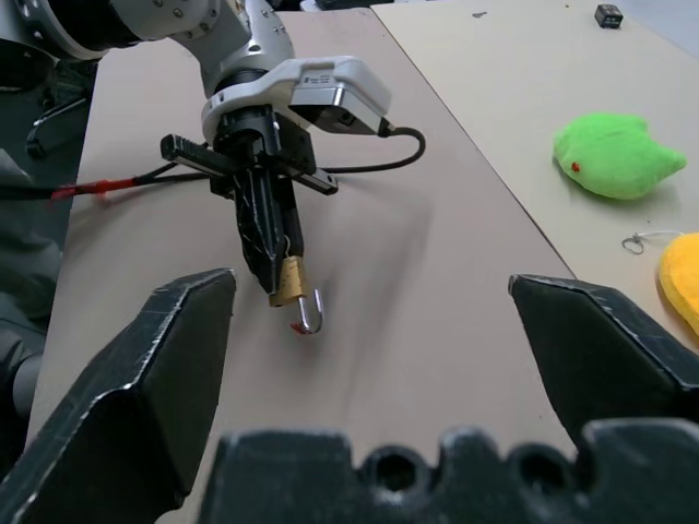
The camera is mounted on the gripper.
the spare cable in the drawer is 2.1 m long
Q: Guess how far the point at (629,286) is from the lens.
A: approx. 31.0cm
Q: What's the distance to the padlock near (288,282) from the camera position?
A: approx. 23.0cm
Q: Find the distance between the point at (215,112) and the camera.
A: approx. 25.3cm
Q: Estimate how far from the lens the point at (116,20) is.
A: approx. 24.5cm
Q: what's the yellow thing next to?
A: a small metal ring on a string
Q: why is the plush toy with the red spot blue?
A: it's not blue, it's green
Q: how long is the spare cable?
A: 2.1 m
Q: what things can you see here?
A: a robot arm, a padlock, green and yellow plush toys, a small dark cube, tables
